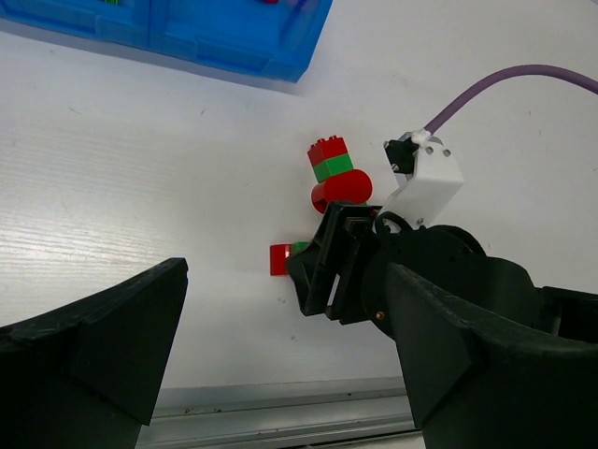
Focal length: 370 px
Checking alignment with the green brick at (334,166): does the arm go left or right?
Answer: Right.
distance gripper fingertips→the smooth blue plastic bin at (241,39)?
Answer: 281 mm.
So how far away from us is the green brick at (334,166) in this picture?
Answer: 397 mm.
